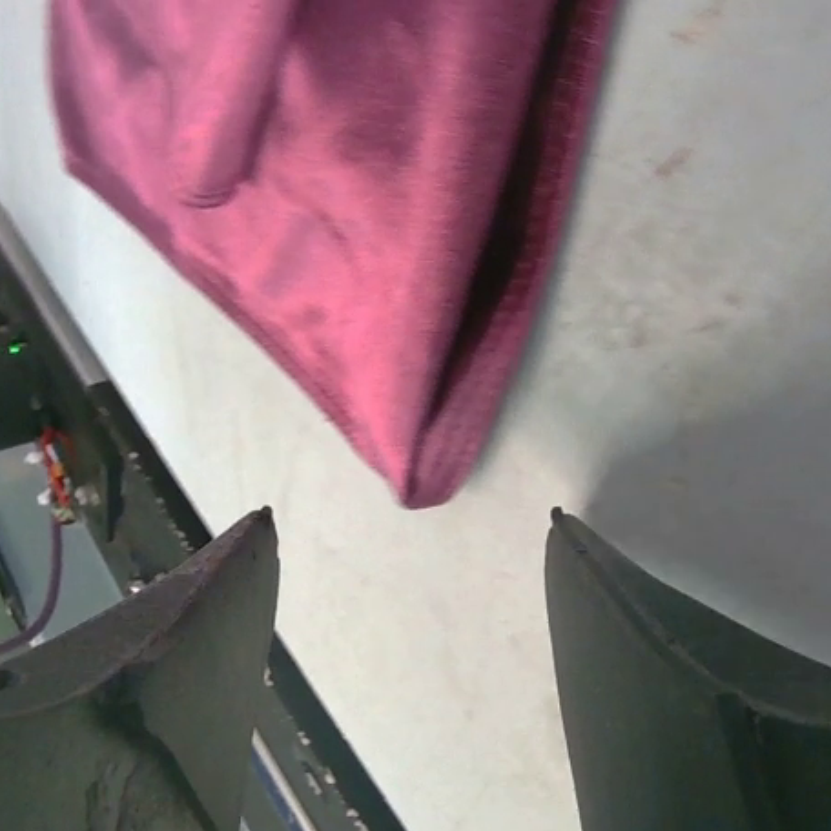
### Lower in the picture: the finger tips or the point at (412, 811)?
the point at (412, 811)

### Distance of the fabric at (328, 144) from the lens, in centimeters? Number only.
17.5

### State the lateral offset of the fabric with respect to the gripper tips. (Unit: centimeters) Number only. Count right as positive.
-1.8

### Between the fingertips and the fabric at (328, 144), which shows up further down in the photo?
the fingertips

